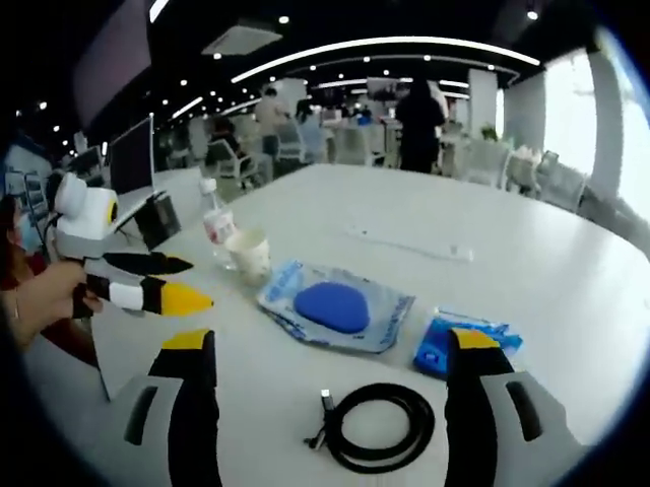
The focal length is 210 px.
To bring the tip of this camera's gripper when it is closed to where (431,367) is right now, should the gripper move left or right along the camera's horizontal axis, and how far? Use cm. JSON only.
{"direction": "right", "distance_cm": 10.2}

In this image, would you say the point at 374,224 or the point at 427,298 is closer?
the point at 427,298

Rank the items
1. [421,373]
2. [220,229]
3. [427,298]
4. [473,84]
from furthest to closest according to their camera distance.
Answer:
[473,84]
[220,229]
[427,298]
[421,373]

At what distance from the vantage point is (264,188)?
81.3cm

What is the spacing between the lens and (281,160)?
285.6 centimetres

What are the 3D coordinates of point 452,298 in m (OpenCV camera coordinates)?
(0.188, 0.091, 0.283)

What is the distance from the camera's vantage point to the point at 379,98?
2481 millimetres

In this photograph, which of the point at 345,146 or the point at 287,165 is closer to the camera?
the point at 345,146

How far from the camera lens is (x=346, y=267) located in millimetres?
372

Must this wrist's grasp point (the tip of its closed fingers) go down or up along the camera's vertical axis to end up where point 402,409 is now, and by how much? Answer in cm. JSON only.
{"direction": "down", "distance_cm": 12.2}

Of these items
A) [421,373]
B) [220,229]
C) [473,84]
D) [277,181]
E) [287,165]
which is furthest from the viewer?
[473,84]

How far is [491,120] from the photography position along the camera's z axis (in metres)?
3.322

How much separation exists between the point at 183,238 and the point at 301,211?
0.353 metres

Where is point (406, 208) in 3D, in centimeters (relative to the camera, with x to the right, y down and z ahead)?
(21.1, -8.4, 55.9)

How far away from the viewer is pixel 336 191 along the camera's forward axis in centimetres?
70.7

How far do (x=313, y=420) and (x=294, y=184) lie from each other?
78.4 cm

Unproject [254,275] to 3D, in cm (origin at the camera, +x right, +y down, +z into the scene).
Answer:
(-12.0, 5.8, 32.8)

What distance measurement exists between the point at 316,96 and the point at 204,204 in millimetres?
3372

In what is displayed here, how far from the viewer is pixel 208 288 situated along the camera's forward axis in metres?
0.341

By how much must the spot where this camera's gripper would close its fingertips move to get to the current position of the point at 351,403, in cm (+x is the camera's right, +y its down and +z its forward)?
(1.2, 11.1, 4.4)

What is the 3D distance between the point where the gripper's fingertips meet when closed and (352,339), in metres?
0.130

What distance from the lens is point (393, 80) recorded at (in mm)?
2267

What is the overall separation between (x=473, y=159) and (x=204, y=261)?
6.907 feet

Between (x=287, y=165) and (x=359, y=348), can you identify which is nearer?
(x=359, y=348)

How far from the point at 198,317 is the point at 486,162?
86.60 inches

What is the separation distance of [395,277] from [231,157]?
8.330 feet

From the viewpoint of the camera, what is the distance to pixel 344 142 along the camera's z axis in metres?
2.331
